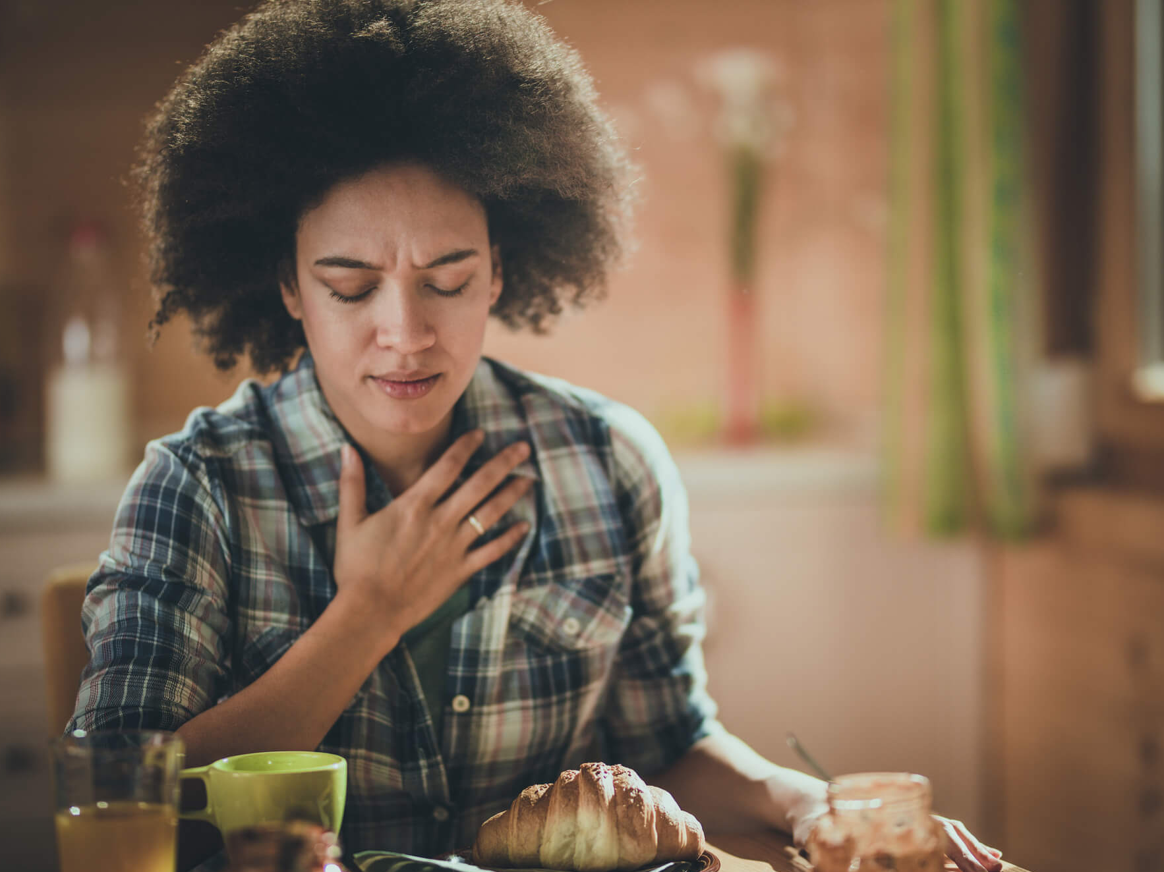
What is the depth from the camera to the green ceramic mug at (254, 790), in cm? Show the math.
Opposite edges: (180, 776), (347, 769)
True size across the line of sight ≈ 10.4 cm
Size in the image = √((347 - 180)² + (776 - 769)²) = 167 px
Focal length ≈ 3190 px
Depth = focal length × true size / size in the image = 3190 × 10.4 / 167 = 198.7 cm
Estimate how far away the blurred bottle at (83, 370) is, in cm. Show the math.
Opposite edges: (88, 229), (88, 481)
True size across the line of sight ≈ 30.6 cm
Size in the image = 481 - 229 = 252 px
Depth = focal length × true size / size in the image = 3190 × 30.6 / 252 = 387.4 cm
